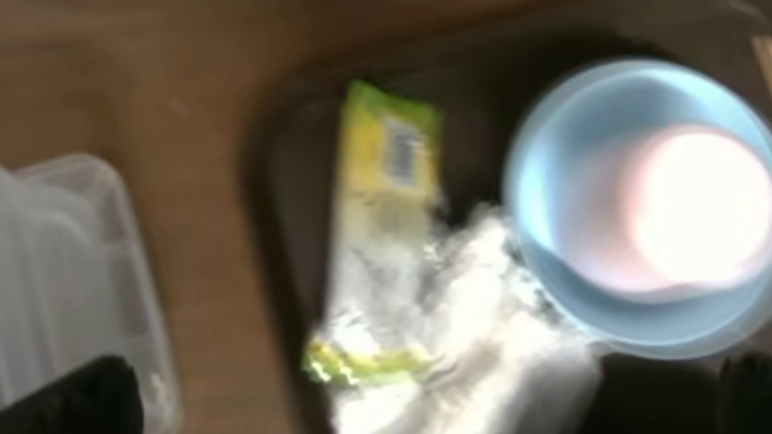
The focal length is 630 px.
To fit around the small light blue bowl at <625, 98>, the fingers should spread 11.8 centimeters.
